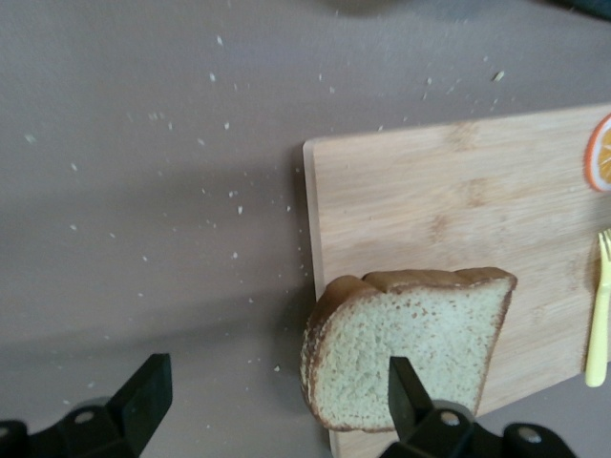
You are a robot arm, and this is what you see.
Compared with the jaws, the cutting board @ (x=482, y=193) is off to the right.
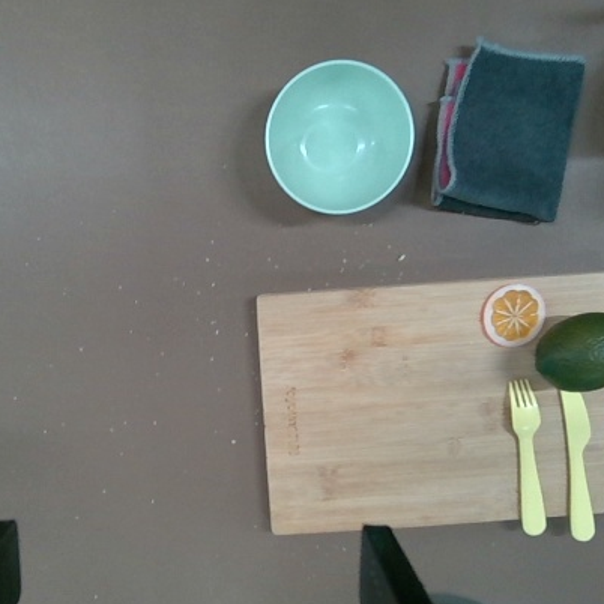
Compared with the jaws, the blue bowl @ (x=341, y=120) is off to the right.
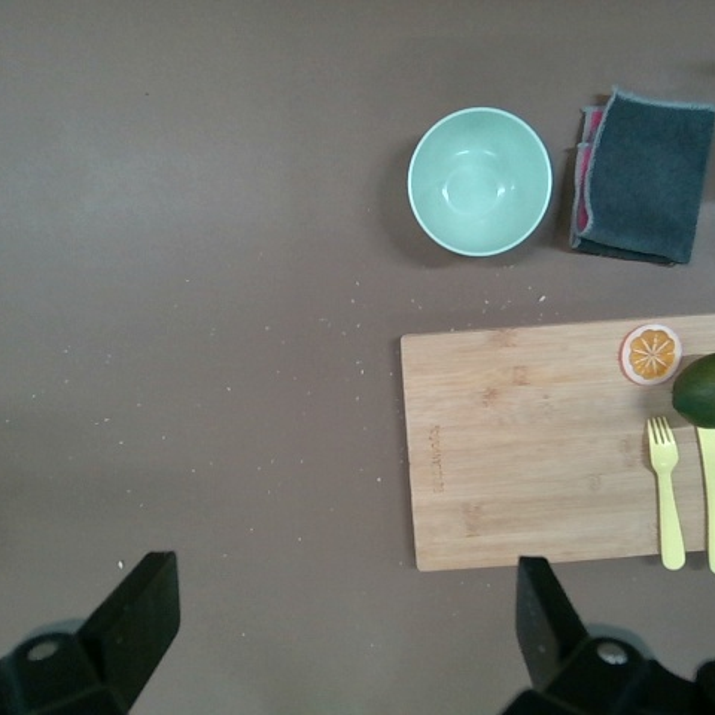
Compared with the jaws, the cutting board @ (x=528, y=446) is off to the right.
